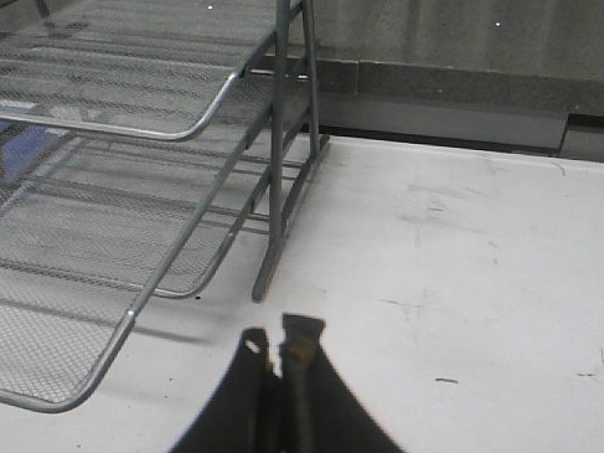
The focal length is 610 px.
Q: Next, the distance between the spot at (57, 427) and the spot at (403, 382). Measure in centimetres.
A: Around 23 centimetres, point to point.
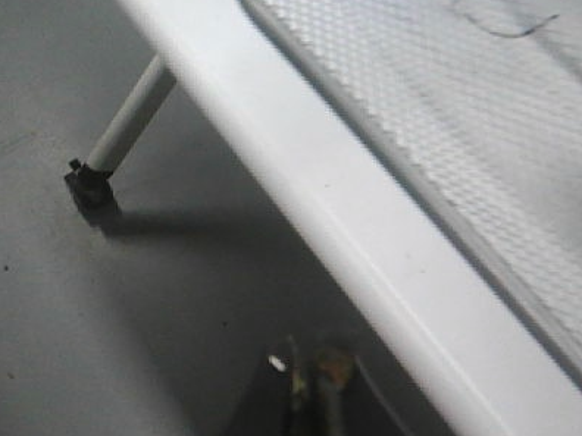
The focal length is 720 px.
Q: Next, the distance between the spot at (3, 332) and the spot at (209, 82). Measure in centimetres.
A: Around 86 centimetres, point to point.
